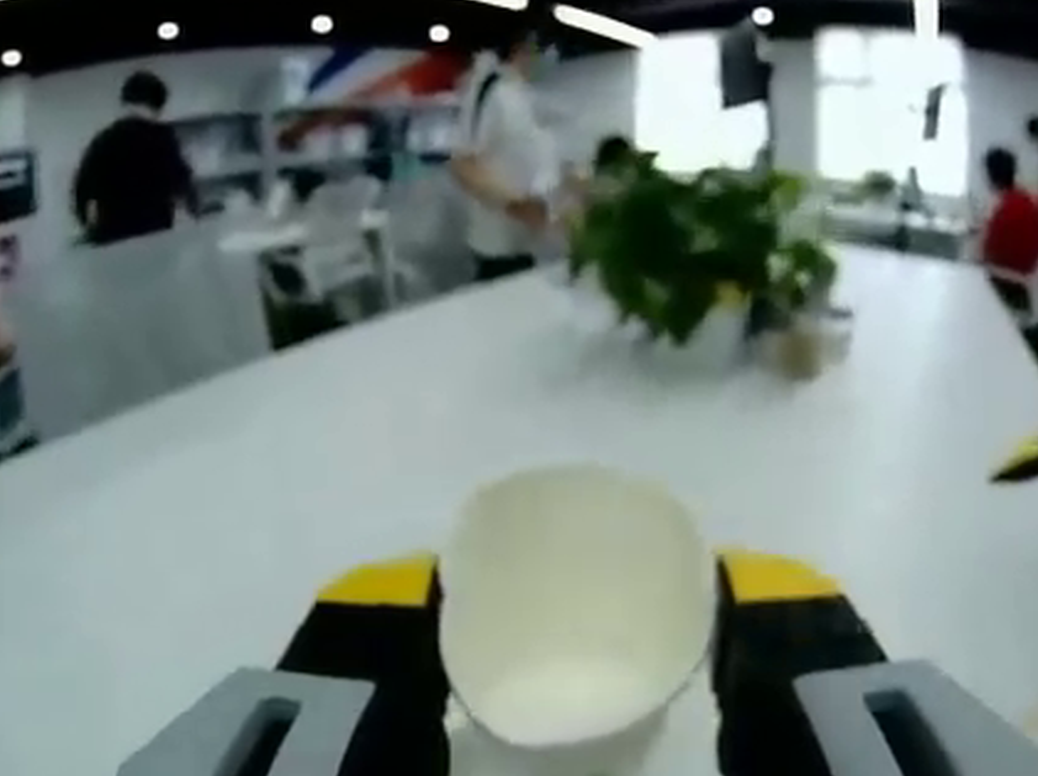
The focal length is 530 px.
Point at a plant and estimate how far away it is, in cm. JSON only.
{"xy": [671, 245], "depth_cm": 62.5}
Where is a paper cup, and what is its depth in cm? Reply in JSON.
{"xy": [573, 570], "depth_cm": 10.6}
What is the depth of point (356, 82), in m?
4.781
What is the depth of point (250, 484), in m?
0.478
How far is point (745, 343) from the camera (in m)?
0.783
